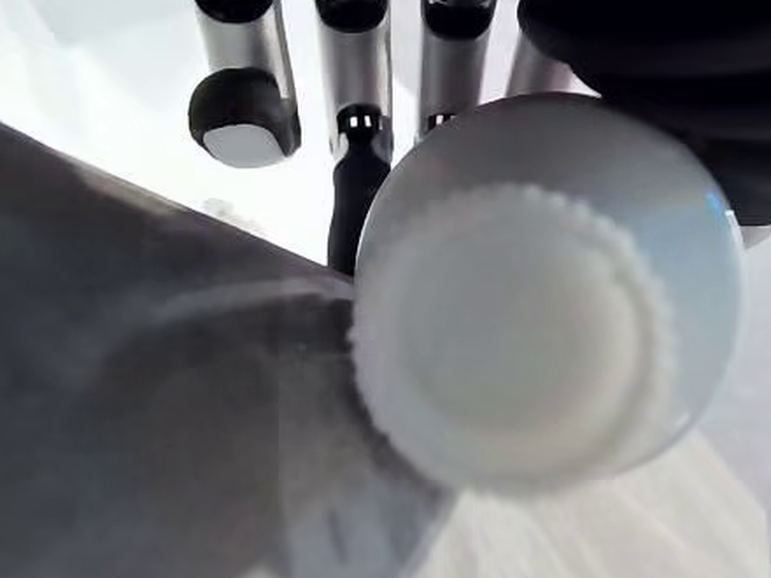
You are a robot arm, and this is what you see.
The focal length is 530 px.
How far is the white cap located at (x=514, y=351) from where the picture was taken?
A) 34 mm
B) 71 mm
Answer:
B
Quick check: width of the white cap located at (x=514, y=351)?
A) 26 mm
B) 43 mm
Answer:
B
